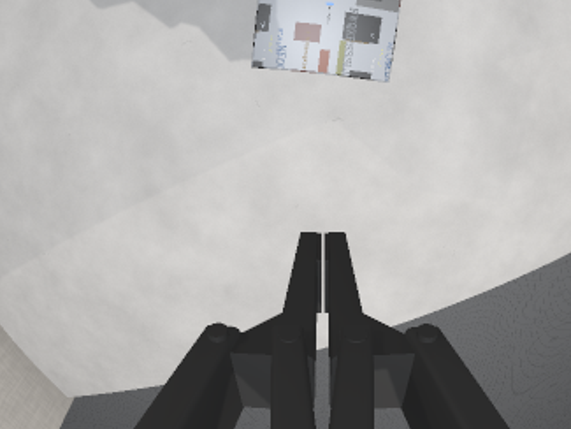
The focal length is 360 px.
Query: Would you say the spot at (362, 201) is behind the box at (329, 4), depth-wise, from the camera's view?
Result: Yes.
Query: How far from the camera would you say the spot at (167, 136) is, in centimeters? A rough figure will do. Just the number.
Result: 25
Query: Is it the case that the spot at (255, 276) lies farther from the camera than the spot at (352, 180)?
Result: Yes.
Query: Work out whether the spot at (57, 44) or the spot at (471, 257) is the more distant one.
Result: spot at (471, 257)
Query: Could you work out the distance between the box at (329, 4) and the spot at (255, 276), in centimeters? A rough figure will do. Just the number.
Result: 22
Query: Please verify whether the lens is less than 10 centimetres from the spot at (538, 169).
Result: No.
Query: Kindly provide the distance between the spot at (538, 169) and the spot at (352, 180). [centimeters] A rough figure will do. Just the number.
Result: 16
